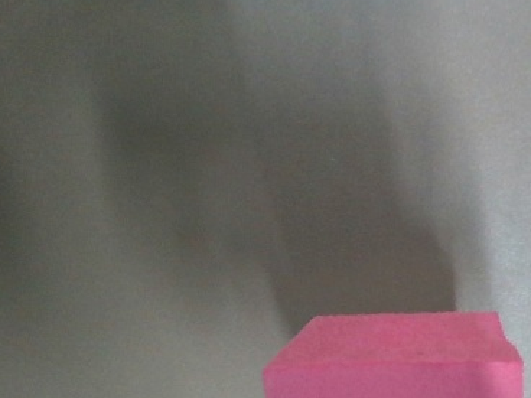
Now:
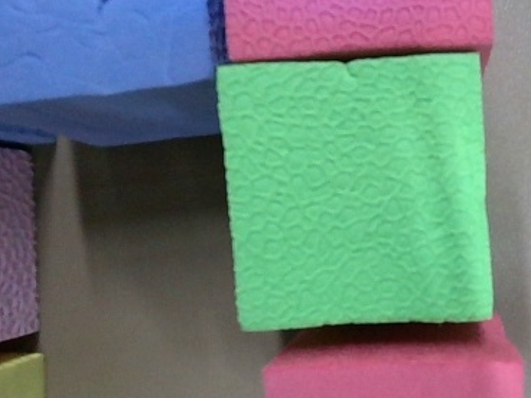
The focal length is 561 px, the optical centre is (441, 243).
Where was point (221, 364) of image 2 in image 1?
out of view
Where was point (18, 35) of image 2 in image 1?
out of view
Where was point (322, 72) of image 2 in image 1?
out of view
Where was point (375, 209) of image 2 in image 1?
out of view
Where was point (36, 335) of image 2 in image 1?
out of view
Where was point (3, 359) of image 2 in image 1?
out of view
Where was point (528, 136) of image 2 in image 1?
out of view
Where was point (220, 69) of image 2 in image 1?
out of view
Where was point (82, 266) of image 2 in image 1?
out of view
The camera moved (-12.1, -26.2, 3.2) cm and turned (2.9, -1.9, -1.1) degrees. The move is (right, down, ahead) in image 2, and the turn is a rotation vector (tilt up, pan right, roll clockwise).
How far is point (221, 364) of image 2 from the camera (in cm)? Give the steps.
Match in image 1: out of view, so can't triangulate
Depth ≈ 18.6 cm
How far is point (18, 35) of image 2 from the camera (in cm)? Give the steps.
Match in image 1: out of view, so can't triangulate
Depth ≈ 12.4 cm
